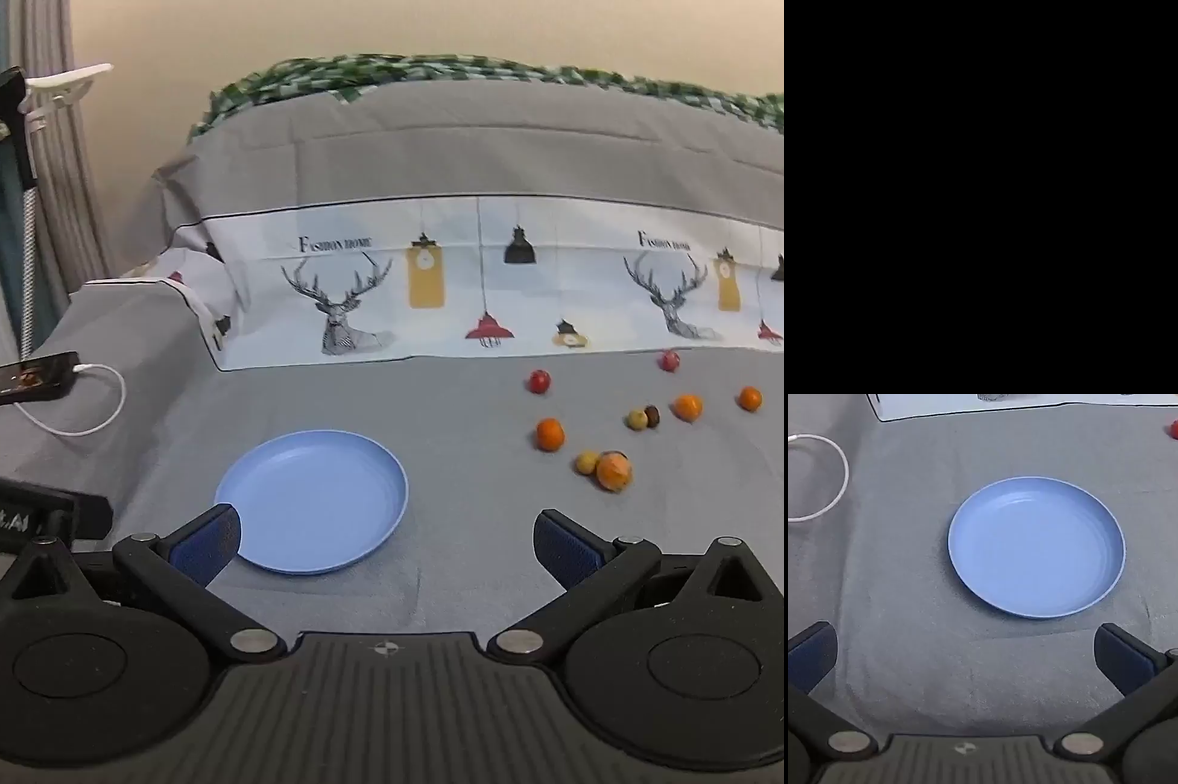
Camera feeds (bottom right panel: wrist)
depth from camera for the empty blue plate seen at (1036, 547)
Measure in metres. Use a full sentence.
The estimated depth of the empty blue plate seen at (1036, 547) from the camera is 0.444 m.
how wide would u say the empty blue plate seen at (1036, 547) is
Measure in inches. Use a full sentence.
The breadth of the empty blue plate seen at (1036, 547) is about 7.8 in.
